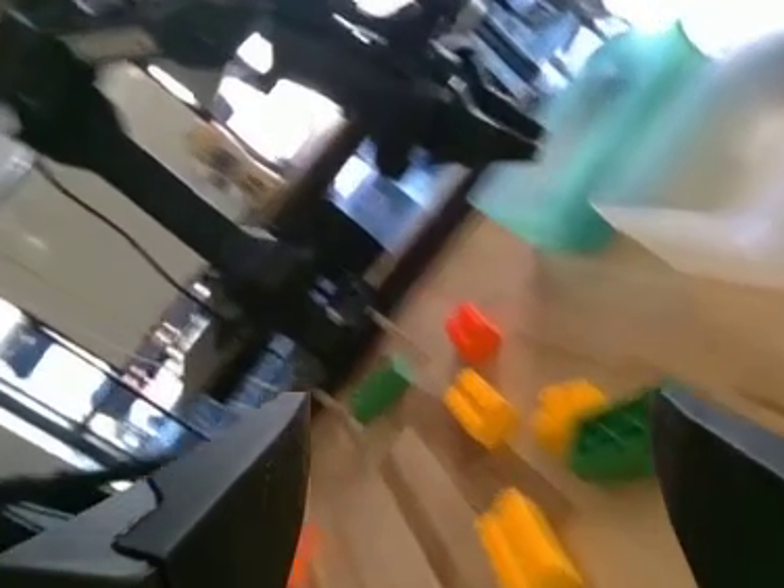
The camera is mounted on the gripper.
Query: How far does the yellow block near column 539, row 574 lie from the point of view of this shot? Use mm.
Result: The depth is 313 millimetres.
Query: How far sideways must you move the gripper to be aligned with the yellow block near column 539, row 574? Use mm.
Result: 42 millimetres to the right to line up with the yellow block near column 539, row 574.
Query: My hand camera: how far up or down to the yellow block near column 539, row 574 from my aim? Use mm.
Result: Go 172 millimetres down.
